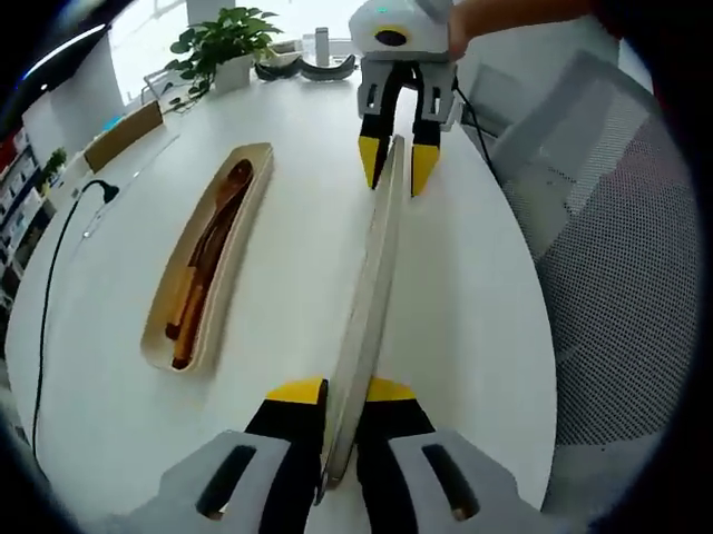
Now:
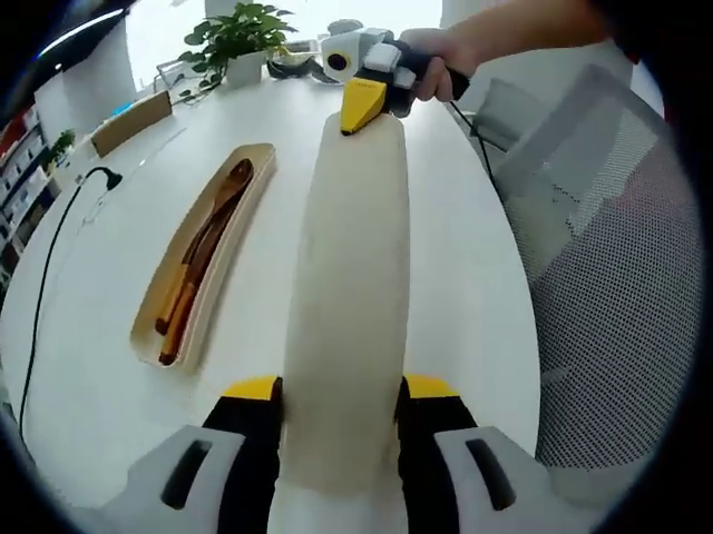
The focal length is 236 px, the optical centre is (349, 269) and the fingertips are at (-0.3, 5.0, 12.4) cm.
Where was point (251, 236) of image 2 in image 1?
[256, 235]
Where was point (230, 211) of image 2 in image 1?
[233, 212]
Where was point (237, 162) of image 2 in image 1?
[236, 164]
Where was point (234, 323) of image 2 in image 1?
[247, 321]
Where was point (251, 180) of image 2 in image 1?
[252, 180]
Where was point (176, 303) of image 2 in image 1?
[186, 306]
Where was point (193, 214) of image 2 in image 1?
[195, 218]
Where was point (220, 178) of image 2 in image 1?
[219, 180]
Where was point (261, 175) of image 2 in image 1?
[261, 174]
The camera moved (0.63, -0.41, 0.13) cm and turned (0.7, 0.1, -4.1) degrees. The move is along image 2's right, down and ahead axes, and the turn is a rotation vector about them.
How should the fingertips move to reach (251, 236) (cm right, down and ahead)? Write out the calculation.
Match in image 1: (256, 235)
Lens distortion: small
Without the rotation = (256, 235) rotated by (-0.7, -0.1, 4.1) degrees = (258, 231)
Shift in x = 258 - 251 = 7 px, too small to triangulate
Depth by eye ~ 17.8 cm
Right of the camera ~ -7.9 cm
Down from the camera ~ -2.7 cm
Offset = (right, down, depth) - fingertips = (-7.9, -2.7, 17.8) - (-0.3, 5.0, 12.4) = (-7.6, -7.7, 5.4) cm
Would the fingertips close on that exact spot? no
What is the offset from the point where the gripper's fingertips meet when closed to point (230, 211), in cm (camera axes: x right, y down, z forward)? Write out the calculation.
Match in image 1: (233, 212)
Lens distortion: too large to triangulate
Depth by eye ~ 17.9 cm
Right of the camera ~ -10.2 cm
Down from the camera ~ -4.9 cm
Offset = (right, down, depth) - fingertips = (-10.2, -4.9, 17.9) - (-0.3, 5.0, 12.4) = (-9.9, -9.9, 5.5) cm
Would the fingertips close on that exact spot? no
